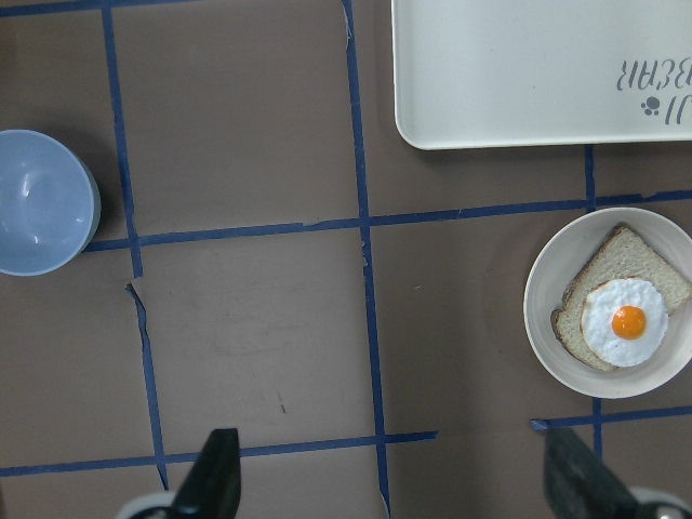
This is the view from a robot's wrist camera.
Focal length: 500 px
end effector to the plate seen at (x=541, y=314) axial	37 cm
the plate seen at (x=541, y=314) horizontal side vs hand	Right
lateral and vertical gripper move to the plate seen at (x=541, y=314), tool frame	Right by 19 cm / down by 4 cm
